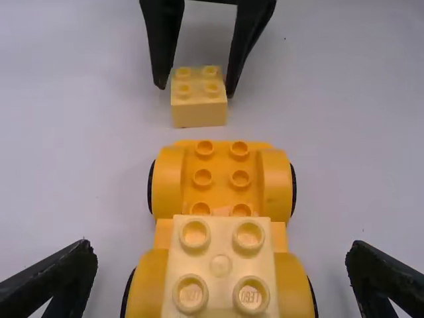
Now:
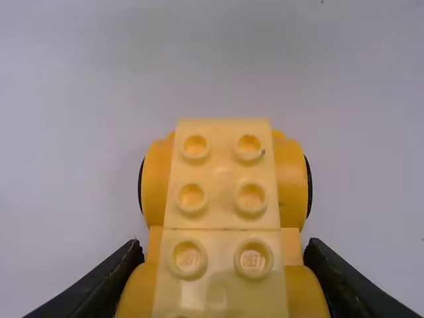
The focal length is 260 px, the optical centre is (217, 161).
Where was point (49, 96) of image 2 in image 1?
[40, 114]
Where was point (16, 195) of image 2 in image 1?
[3, 199]
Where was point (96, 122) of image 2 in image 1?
[82, 136]
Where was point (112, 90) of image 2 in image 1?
[98, 109]
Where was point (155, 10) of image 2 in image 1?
[140, 44]
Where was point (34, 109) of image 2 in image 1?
[25, 125]
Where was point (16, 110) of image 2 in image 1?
[8, 126]
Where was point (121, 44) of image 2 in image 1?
[108, 71]
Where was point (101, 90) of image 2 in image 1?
[88, 109]
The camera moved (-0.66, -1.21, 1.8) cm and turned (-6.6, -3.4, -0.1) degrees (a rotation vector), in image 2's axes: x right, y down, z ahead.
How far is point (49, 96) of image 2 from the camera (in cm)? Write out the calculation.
Match in image 1: (40, 114)
Lens distortion: small
Without the rotation = (40, 114) rotated by (6.6, 3.4, 0.1) degrees = (57, 84)
Disparity in y = 84 - 96 = -12 px
Pixels from centre = 84 - 161 = -77 px
Depth = (focal length × move down - pixels from centre × move ahead) / disparity = (260 × (-1.21) - (-77) × 1.8) / (-12) = (-314.6 - (-138.6)) / (-12) = -176 / (-12) = 14.7 cm
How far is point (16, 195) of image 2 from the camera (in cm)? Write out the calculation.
Match in image 1: (3, 199)
Lens distortion: small
Without the rotation = (3, 199) rotated by (6.6, 3.4, 0.1) degrees = (30, 167)
Disparity in y = 167 - 195 = -28 px
Pixels from centre = 167 - 161 = 6 px
Depth = (focal length × move down - pixels from centre × move ahead) / disparity = (260 × (-1.21) - 6 × 1.8) / (-28) = (-314.6 - 10.8) / (-28) = -325.4 / (-28) = 11.6 cm
